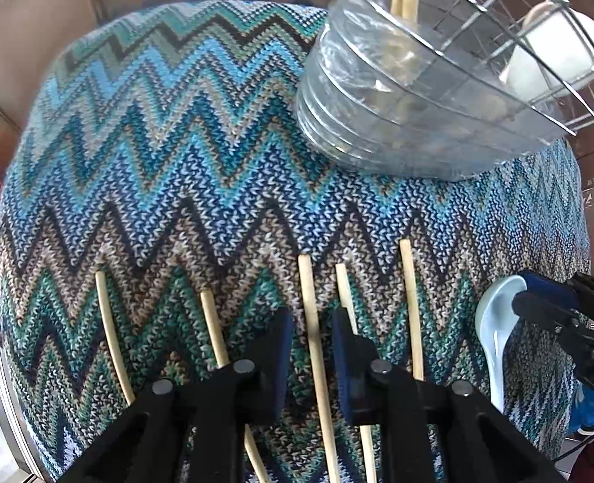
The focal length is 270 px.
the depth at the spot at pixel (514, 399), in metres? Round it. 0.14 metres
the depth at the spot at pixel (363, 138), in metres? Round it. 0.11 metres
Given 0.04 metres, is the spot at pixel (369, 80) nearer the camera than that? No
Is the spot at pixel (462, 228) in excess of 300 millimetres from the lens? No
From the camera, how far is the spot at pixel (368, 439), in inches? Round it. 5 inches
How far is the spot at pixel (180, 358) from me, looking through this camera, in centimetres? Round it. 11 centimetres
